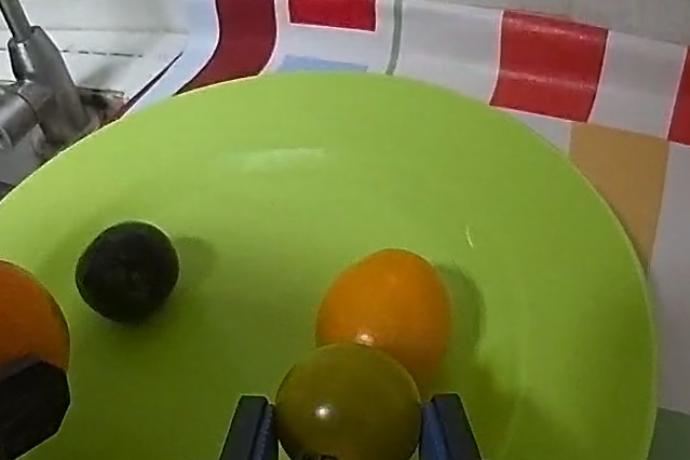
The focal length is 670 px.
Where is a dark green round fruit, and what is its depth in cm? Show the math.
Position in the image: (129, 272)
Endpoints: (101, 316), (154, 227)
Size in pixels = √((154 - 101)² + (316 - 227)²) = 104 px
True size ≈ 3.0 cm
Depth = focal length × true size / size in pixels = 670 × 3.0 / 104 = 19.3 cm
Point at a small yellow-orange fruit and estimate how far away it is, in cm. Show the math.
Position in the image: (384, 312)
Endpoints: (332, 282), (451, 340)
Size in pixels = √((451 - 332)² + (340 - 282)²) = 132 px
True size ≈ 3.1 cm
Depth = focal length × true size / size in pixels = 670 × 3.1 / 132 = 15.7 cm
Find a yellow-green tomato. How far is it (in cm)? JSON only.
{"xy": [350, 413], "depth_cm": 11.3}
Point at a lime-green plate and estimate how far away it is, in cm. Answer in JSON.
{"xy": [533, 186], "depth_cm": 19.0}
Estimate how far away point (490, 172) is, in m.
0.20
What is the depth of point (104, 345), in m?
0.19
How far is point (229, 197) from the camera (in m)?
0.22
